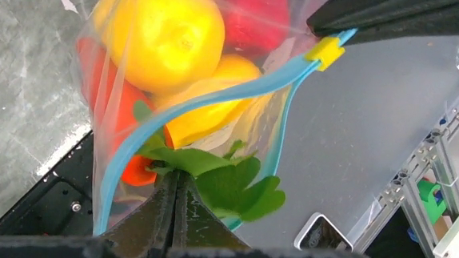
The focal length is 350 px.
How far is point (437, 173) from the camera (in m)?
0.769
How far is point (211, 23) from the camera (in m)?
0.206
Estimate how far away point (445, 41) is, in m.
0.671
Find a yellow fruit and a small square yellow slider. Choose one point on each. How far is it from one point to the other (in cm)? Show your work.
Yellow fruit: at (163, 31), depth ~ 20.0 cm
Small square yellow slider: at (325, 52), depth ~ 15.0 cm
Gap in the image plane ~ 7.9 cm
Depth gap = 20.0 - 15.0 = 5.0 cm
Straight-line distance = sqrt(gap in the image plane**2 + depth gap**2) = sqrt(7.9**2 + 5.0**2) = 9.3 cm
